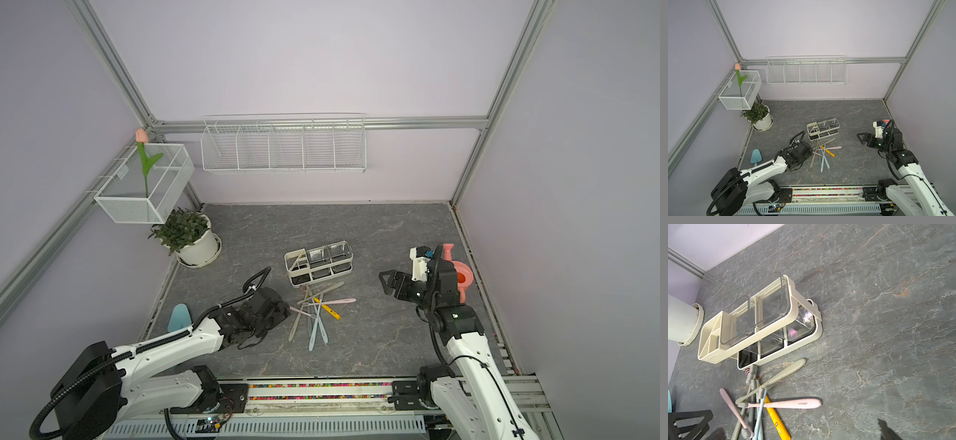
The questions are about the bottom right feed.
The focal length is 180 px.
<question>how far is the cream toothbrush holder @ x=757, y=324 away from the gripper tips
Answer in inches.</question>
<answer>8.5</answer>
